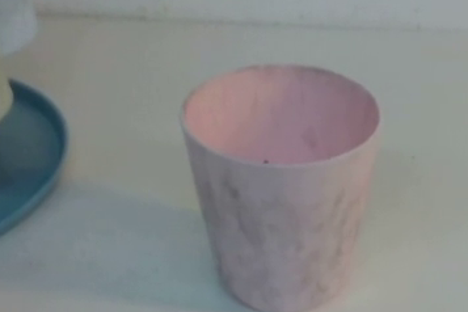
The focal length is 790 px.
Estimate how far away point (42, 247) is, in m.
0.385
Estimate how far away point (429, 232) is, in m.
0.408
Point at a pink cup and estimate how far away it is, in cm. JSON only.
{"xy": [283, 135], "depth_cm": 36.9}
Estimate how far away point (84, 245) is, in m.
0.387
